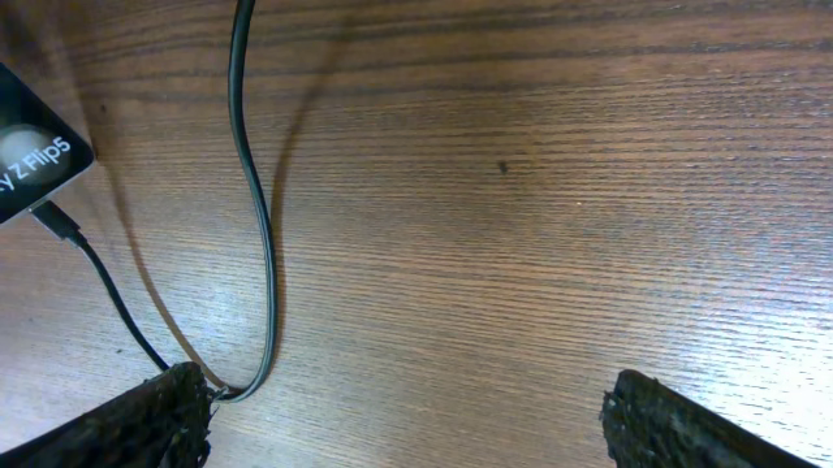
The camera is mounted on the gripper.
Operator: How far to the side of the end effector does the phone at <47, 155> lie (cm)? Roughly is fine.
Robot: Left 16 cm
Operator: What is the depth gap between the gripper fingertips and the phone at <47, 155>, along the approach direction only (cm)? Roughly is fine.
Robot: Roughly 11 cm
